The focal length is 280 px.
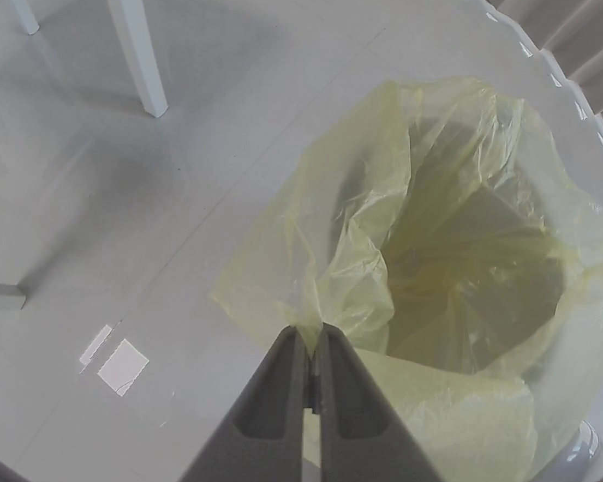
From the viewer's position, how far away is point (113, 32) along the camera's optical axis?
0.364m

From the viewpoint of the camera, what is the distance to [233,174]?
384 millimetres

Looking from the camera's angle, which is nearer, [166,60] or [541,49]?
[166,60]

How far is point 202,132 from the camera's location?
381 millimetres

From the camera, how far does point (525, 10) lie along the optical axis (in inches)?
25.29

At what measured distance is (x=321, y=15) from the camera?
485mm

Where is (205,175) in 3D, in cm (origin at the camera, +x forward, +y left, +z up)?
(37.4, 13.4, 8.7)

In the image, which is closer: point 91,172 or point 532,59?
point 91,172

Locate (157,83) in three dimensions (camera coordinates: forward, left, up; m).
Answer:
(0.311, 0.193, 0.200)

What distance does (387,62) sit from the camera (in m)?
0.500

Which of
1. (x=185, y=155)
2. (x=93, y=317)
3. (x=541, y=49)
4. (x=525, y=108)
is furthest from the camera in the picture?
(x=541, y=49)

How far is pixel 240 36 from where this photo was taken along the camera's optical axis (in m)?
0.426

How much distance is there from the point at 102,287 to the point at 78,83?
32.8 centimetres

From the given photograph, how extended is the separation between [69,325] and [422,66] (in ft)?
2.597

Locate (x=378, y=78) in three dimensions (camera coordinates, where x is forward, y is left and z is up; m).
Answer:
(0.484, -0.154, 0.314)

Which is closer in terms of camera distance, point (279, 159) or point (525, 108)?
point (525, 108)

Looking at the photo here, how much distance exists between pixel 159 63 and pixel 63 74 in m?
0.173

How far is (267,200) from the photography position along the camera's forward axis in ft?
1.280

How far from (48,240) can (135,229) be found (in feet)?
0.422

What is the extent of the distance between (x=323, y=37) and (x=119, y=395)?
0.679 metres

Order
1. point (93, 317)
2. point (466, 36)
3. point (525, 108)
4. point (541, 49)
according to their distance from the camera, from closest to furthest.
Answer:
point (525, 108)
point (93, 317)
point (466, 36)
point (541, 49)

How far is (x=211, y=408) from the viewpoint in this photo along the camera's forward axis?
0.327 metres

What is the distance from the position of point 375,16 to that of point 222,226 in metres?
0.608
